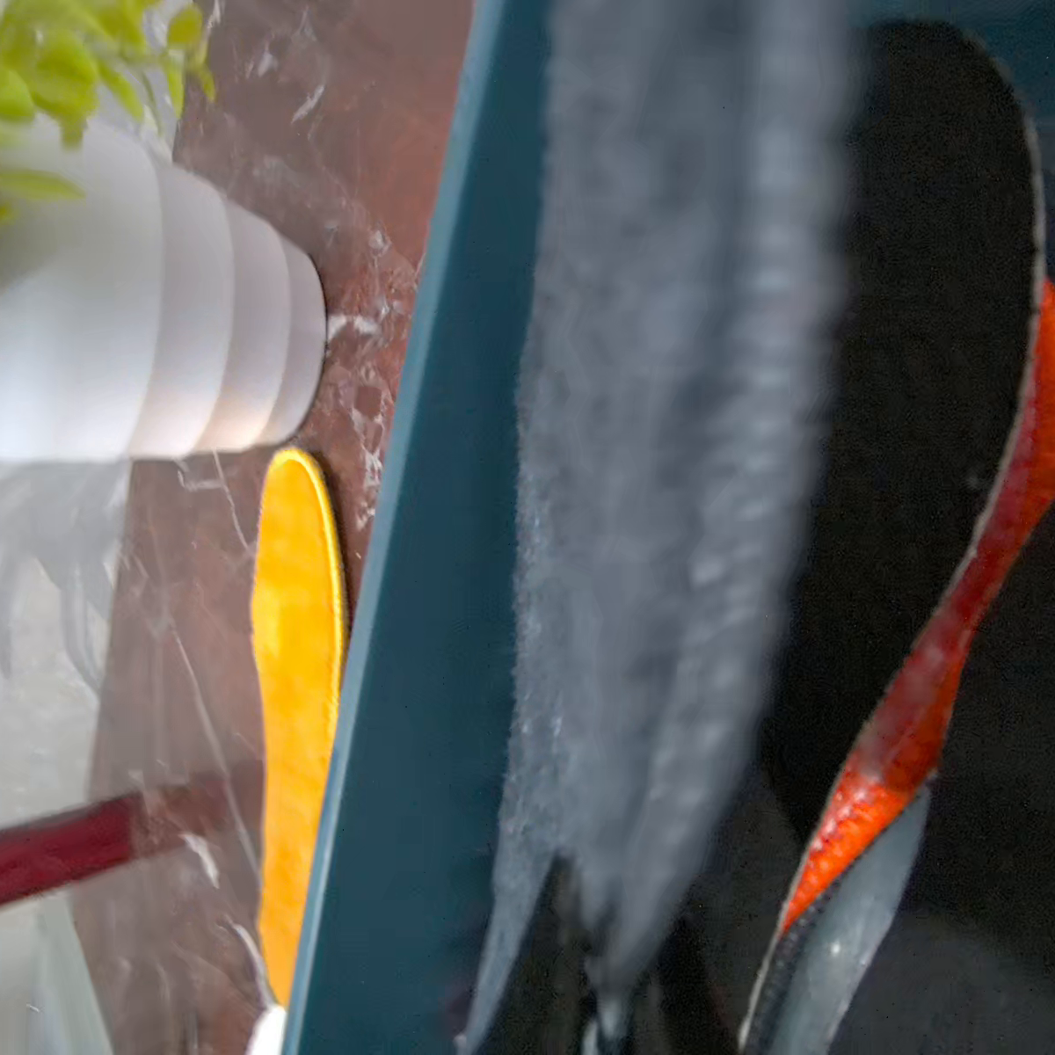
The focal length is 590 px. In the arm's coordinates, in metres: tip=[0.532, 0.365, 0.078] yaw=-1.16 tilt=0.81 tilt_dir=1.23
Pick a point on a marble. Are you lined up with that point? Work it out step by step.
Marble: pixel (318, 137)
Going straight down, the gripper lands at: (760, 768)
Offset right in the image ~ -0.208 m
Offset up in the image ~ 0.229 m
Image right, in the arm's axes = (cos(yaw), sin(yaw)) = (cos(-1.16), sin(-1.16)) = (0.399, -0.917)
Image up, in the arm's axes = (-sin(yaw), cos(yaw)) = (0.917, 0.399)
Move = offset right * image right + offset up * image up = -0.208 * (0.399, -0.917) + 0.229 * (0.917, 0.399) = (0.127, 0.282) m
New position = tip + move = (0.532, 0.365) + (0.127, 0.282) = (0.659, 0.647) m
Distance to move = sqrt(0.127**2 + 0.282**2) = 0.309 m
Lined up (within 0.02 m)? 0.309 >= 0.02, so no
